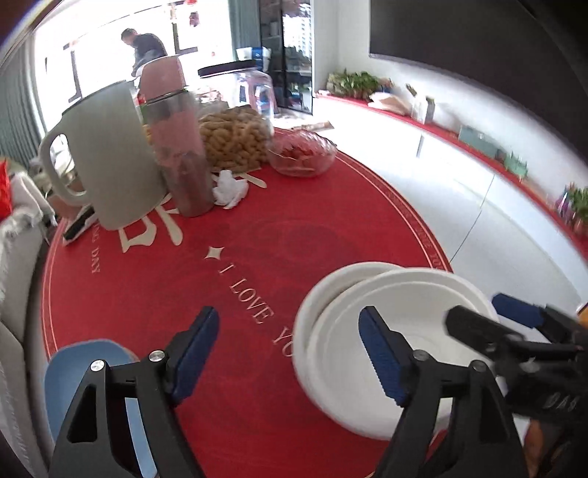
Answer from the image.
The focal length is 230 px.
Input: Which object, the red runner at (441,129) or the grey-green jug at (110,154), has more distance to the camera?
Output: The red runner
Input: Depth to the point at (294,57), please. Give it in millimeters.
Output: Approx. 1645mm
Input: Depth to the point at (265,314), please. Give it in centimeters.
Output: Approx. 20.8cm
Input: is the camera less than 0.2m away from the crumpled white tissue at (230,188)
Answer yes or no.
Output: No
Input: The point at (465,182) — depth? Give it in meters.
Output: Approx. 1.033m
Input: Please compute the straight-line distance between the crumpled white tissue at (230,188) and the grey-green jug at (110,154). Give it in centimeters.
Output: Approx. 20.7cm
